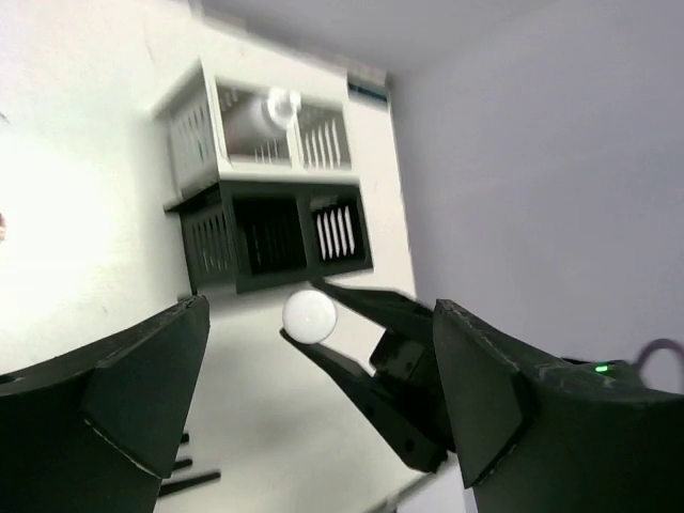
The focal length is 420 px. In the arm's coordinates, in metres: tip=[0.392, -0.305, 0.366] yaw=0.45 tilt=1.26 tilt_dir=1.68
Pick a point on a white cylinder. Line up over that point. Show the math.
White cylinder: at (262, 120)
Spot straight below the gripper: (65, 337)
Error right in the picture ≈ 0.099 m
Error up in the picture ≈ 0.199 m
Picture right, in the arm's axes = (cos(yaw), sin(yaw)) = (cos(0.45), sin(0.45)) = (0.900, 0.435)
Picture up, in the arm's axes = (-sin(yaw), cos(yaw)) = (-0.435, 0.900)
Move = error right · picture right + error up · picture up = 0.099 · (0.900, 0.435) + 0.199 · (-0.435, 0.900) = (0.003, 0.222) m
Goal = tip + move = (0.392, -0.305) + (0.003, 0.222) = (0.395, -0.083) m
Length of the move = √(0.003² + 0.222²) = 0.222 m
Lined up before the move (within 0.02 m)? 0.222 ≥ 0.02, so no
